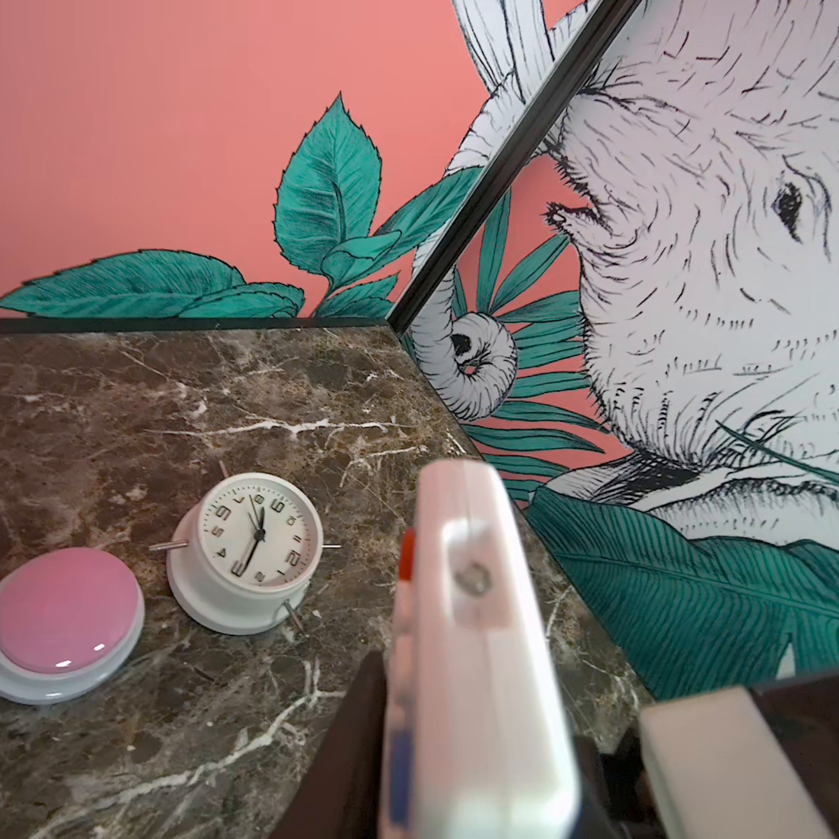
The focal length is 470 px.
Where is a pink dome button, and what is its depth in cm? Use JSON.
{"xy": [62, 625], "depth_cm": 28.1}
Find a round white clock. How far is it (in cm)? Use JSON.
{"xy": [249, 551], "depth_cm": 36.7}
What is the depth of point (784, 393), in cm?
54.7
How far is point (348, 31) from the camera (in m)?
0.44
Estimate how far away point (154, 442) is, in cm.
42.1
